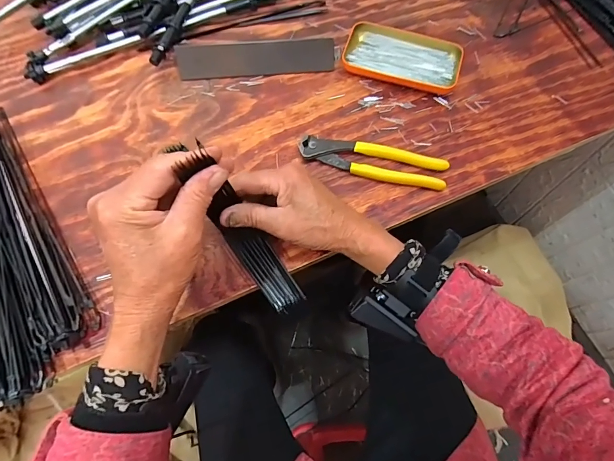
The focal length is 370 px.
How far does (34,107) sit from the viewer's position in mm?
484

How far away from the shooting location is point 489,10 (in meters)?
0.52

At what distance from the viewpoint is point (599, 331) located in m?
1.03

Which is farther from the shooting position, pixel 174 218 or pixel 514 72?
pixel 514 72

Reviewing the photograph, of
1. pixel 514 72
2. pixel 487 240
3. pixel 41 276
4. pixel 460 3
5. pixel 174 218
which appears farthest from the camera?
pixel 487 240

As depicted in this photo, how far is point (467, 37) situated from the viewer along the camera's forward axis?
0.49 m

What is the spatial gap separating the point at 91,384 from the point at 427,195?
0.34 metres

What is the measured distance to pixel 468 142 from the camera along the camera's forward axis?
16.95 inches

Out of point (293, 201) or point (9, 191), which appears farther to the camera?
point (9, 191)

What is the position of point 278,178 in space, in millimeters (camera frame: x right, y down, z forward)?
(-24, -46, 335)

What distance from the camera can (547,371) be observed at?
11.07 inches

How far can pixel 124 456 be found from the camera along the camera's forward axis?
0.857 feet

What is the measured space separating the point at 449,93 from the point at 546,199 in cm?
76.4

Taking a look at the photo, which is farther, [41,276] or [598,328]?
[598,328]

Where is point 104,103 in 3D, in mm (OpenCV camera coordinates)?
(-245, -155, 476)

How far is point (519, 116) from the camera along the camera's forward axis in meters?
0.44

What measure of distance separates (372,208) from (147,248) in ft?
0.75

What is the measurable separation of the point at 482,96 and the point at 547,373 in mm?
339

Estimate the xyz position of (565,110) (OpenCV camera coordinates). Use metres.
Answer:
(0.333, -0.154, 0.447)

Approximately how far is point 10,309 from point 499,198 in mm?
1264

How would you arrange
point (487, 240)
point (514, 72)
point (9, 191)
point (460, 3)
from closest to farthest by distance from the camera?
1. point (9, 191)
2. point (514, 72)
3. point (460, 3)
4. point (487, 240)

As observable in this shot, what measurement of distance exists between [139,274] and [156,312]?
3.2 centimetres

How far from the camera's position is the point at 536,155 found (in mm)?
420
